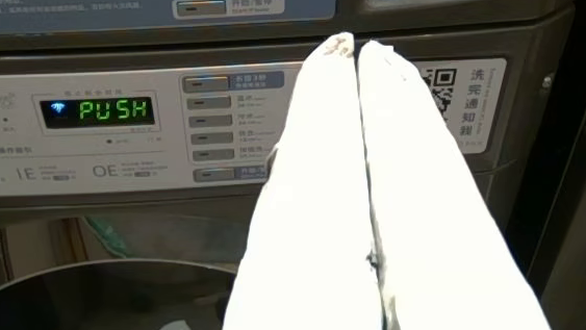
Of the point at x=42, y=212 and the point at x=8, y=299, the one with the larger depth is the point at x=8, y=299.
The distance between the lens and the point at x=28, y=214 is 19.7 inches.
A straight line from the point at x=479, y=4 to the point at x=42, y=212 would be 13.3 inches long.
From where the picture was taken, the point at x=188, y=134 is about 18.0 inches away.
